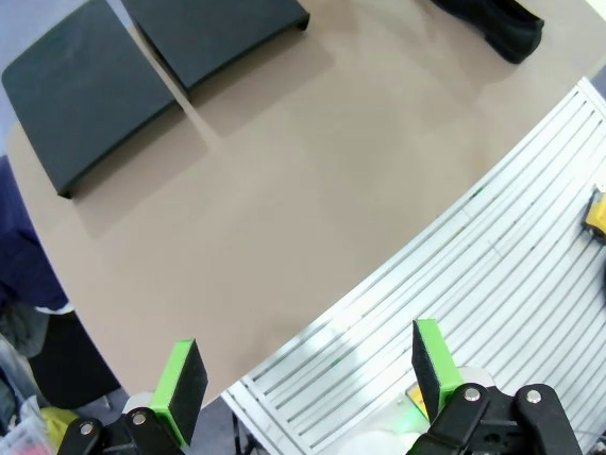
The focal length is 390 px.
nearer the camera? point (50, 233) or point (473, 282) Closer: point (50, 233)
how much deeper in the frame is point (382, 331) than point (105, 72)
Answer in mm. Point (382, 331) sits 146 mm further back.
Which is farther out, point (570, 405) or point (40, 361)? It's point (40, 361).
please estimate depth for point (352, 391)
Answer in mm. Looks like 597 mm.
